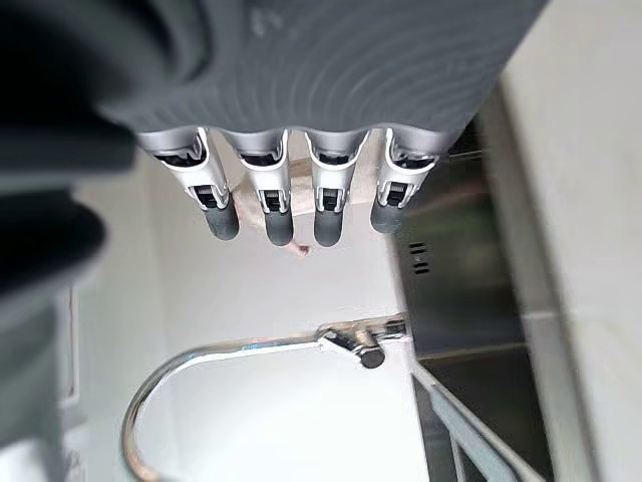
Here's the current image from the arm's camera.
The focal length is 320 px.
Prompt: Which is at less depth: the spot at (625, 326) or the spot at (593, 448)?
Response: spot at (625, 326)

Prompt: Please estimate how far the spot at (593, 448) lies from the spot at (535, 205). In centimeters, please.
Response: 12.7

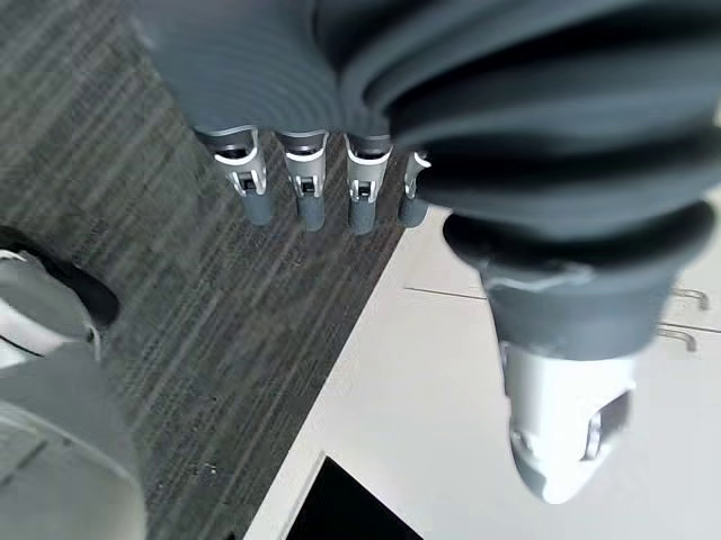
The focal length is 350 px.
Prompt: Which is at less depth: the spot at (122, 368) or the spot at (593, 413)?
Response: spot at (593, 413)

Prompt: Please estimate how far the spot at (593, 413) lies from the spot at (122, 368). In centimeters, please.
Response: 67.4

